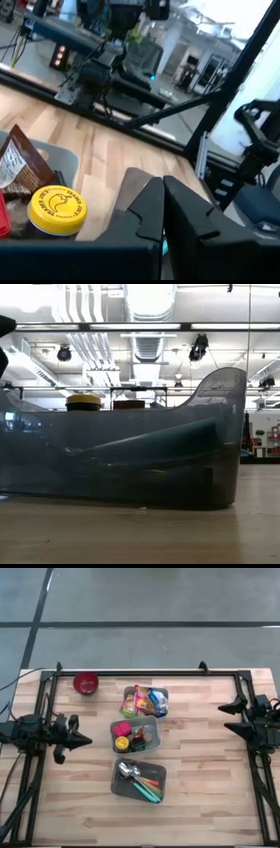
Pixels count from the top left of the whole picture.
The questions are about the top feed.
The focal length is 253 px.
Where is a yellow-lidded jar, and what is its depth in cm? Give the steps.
Location: (57, 209)
Edges: (32, 198), (83, 223)
Apparent size = √((83 − 32)² + (223 − 198)²) = 57 px
Real size ≈ 4.6 cm
Depth = focal length × real size / apparent size = 253 × 4.6 / 57 = 20.4 cm
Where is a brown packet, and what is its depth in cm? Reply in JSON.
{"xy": [16, 168], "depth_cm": 25.6}
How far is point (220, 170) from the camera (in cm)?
83.4
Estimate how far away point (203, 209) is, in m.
0.074
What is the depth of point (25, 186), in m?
0.251
